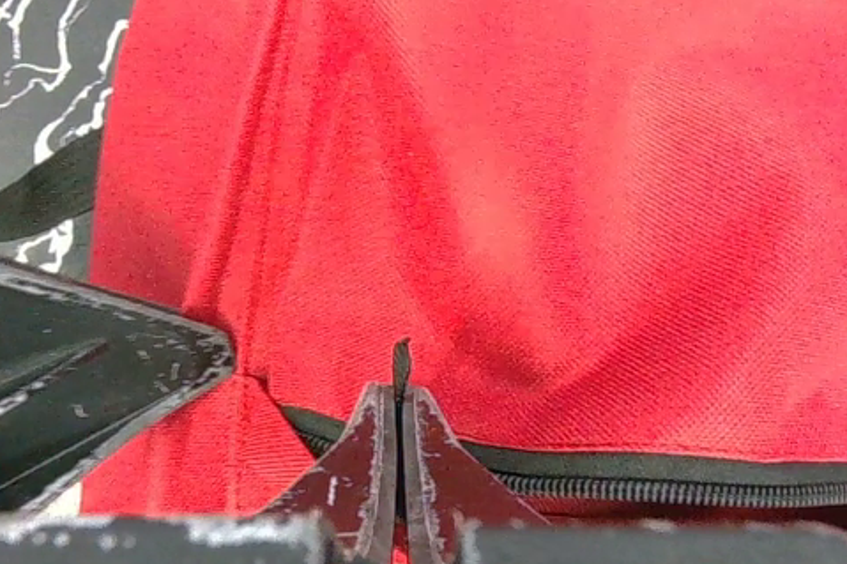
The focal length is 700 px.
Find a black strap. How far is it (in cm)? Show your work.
Location: (53, 193)
Endpoints: (16, 183), (42, 231)
Apparent size = √((42 − 16)² + (231 − 183)²) = 55 px
Real size ≈ 2.2 cm
Distance from the camera = focal length × real size / apparent size = 700 × 2.2 / 55 = 28.0 cm
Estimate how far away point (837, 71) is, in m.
0.174
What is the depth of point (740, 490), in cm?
16.0
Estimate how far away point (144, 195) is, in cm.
21.2
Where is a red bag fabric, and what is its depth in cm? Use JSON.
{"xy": [619, 144], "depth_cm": 16.9}
